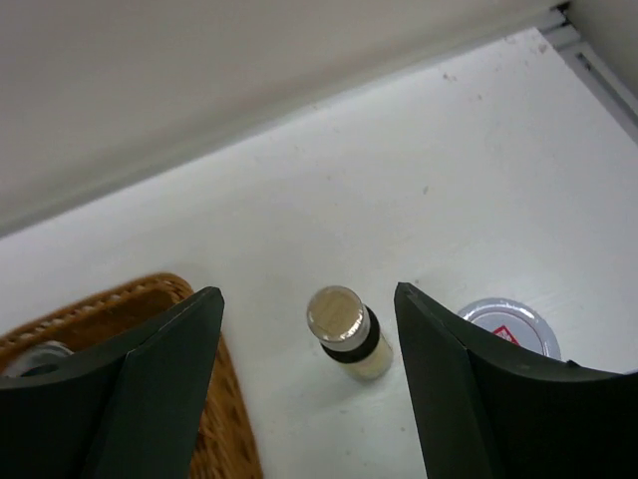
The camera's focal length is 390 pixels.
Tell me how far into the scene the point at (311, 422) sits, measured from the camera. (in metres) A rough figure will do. 0.31 metres or so.
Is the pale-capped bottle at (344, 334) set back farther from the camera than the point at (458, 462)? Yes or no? Yes
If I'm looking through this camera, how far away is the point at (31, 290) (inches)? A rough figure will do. I'd estimate 16 inches.
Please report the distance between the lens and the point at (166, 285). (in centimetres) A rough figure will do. About 31 centimetres.
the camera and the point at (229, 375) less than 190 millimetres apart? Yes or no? No
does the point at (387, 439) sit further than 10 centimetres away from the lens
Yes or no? Yes
